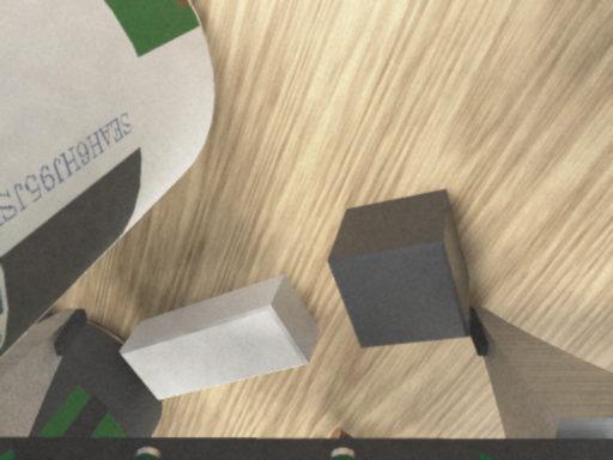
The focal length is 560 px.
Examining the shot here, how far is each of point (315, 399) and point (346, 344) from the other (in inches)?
1.14

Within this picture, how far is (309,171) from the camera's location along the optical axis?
0.146 m

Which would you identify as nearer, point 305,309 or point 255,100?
point 255,100

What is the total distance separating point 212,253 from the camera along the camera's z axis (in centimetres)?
16.7

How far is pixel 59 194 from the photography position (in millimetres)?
83

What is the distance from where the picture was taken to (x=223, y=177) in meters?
0.153

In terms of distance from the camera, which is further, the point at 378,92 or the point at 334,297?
the point at 334,297

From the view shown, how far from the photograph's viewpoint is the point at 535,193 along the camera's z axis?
0.134 metres

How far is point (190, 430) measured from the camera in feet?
0.706

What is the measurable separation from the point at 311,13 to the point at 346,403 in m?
0.124

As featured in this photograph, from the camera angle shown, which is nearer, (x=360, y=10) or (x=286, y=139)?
(x=360, y=10)

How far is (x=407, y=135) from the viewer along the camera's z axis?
0.134 meters

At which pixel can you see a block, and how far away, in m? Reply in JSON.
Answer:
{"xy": [223, 339], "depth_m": 0.161}

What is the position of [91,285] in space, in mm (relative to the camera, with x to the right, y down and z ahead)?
(-72, 19, 187)

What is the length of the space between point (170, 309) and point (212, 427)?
0.056m

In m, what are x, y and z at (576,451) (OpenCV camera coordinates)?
(0.047, 0.039, 0.097)

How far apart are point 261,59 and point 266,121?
0.016 meters

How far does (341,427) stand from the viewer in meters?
0.193
